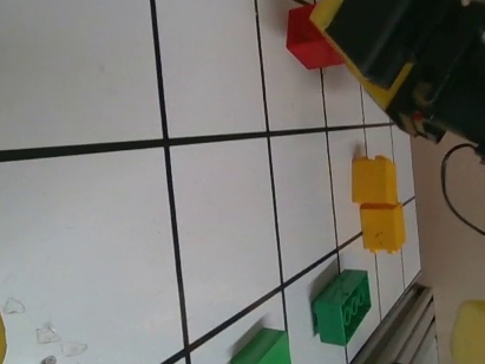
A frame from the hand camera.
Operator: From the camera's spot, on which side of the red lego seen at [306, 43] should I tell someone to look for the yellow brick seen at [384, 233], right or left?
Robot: right
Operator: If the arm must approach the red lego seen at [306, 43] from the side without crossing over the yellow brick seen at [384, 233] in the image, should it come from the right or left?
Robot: left
